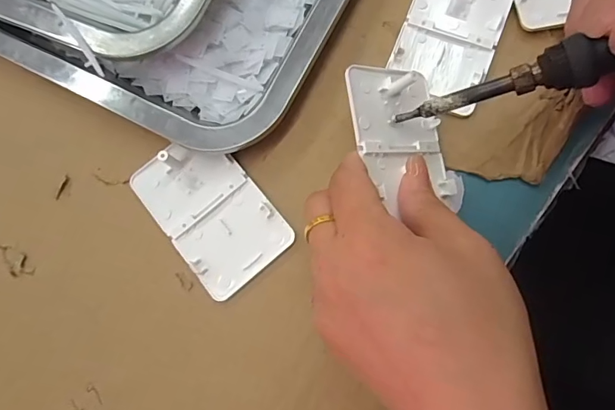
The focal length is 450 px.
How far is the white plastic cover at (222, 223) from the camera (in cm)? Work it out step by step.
Edges: (158, 151), (259, 274)
Actual span ≈ 8.4 cm
Apparent span = √((259 − 158)² + (274 − 151)²) = 159 px
Depth = focal length × actual span / apparent span = 450 × 8.4 / 159 = 23.8 cm
